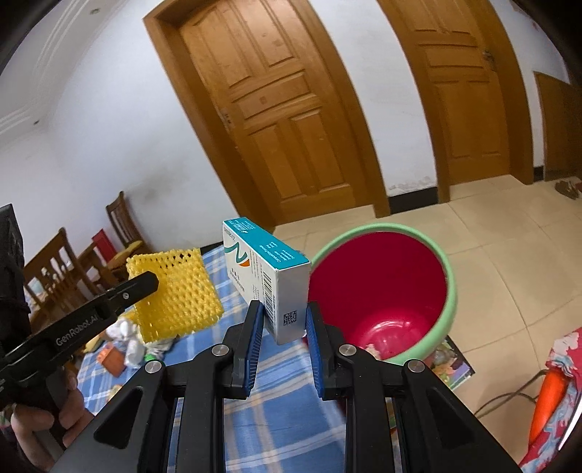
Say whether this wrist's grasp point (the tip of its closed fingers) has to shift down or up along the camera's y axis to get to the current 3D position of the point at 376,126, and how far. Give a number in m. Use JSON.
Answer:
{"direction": "up", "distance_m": 0.695}

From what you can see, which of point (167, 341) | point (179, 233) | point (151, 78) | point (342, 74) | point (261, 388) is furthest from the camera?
point (179, 233)

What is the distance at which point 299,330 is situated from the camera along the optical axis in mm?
116

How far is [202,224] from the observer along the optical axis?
5.406 feet

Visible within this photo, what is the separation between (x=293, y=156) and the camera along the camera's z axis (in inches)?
56.74

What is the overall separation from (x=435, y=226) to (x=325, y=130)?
0.884 meters

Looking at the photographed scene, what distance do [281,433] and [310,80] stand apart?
5.007 ft

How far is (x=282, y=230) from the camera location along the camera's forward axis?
1708mm

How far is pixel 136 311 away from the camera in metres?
0.151

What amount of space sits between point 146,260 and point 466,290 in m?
1.002

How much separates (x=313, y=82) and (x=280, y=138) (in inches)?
17.74

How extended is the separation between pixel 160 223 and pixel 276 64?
1534 millimetres

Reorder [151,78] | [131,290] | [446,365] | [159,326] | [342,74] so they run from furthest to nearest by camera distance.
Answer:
[151,78]
[342,74]
[446,365]
[159,326]
[131,290]

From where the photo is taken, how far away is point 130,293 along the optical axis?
133 millimetres

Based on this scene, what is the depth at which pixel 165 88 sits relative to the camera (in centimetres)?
102.9

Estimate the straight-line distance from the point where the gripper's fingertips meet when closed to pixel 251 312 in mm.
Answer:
30

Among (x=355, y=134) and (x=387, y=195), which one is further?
(x=387, y=195)

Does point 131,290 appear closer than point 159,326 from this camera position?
Yes

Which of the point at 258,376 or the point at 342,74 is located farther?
the point at 342,74

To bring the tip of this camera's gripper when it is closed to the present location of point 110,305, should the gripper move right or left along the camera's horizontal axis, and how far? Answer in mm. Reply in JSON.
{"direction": "left", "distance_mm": 105}

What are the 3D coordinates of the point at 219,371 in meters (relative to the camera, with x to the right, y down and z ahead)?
(-0.024, 0.044, 0.070)

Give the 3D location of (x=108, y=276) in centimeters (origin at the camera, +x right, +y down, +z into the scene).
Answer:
(-119.3, 18.7, 116.4)

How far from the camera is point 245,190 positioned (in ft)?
4.909

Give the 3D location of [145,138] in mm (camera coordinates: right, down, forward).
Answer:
(-1023, -809, 1262)

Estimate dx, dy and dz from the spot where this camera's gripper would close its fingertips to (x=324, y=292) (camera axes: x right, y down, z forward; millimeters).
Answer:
(68, 41, 261)

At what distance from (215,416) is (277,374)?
0.177 m

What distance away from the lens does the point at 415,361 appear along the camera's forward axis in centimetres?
6.5
